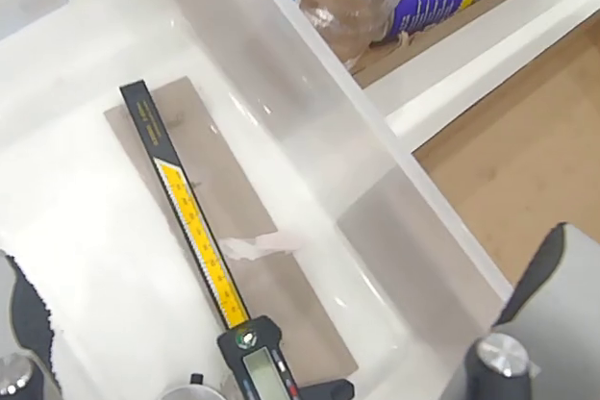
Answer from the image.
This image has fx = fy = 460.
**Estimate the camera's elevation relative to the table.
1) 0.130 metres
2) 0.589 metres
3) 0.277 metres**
3

